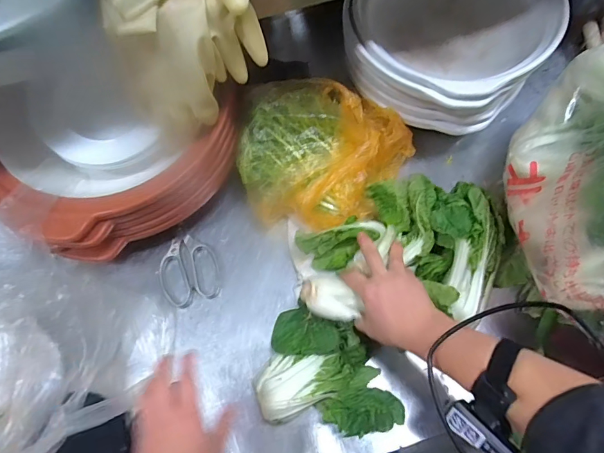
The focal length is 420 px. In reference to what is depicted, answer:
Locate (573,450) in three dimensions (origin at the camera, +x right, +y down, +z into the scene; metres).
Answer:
(0.211, 0.174, 0.325)

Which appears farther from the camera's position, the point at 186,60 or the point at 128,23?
the point at 186,60

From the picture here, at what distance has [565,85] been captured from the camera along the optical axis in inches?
21.28

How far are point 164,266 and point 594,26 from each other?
0.863 meters

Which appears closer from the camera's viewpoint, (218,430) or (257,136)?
(218,430)

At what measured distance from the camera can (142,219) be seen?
0.618 metres

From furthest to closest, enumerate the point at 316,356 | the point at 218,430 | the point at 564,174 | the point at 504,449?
the point at 316,356 → the point at 564,174 → the point at 218,430 → the point at 504,449

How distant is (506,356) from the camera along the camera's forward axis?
0.392 meters

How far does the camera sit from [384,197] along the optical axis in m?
0.626

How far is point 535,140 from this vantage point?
535 millimetres

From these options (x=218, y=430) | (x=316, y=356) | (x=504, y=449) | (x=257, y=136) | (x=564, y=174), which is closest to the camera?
(x=504, y=449)

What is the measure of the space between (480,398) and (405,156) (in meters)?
0.406

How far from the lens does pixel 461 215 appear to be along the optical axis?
54.3 centimetres

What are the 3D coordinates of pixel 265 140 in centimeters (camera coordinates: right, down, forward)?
(-5.4, -12.6, 61.5)

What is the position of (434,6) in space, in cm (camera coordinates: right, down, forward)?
(21.5, -35.8, 68.0)

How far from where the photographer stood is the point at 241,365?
0.610m

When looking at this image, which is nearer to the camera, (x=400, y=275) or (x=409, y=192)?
(x=400, y=275)

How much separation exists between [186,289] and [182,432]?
0.873 ft

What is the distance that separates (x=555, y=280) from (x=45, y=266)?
58.6cm

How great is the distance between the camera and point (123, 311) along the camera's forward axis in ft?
2.007

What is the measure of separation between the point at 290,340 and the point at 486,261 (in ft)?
0.942

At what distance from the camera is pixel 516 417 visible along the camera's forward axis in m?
0.367

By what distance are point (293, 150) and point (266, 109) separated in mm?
72
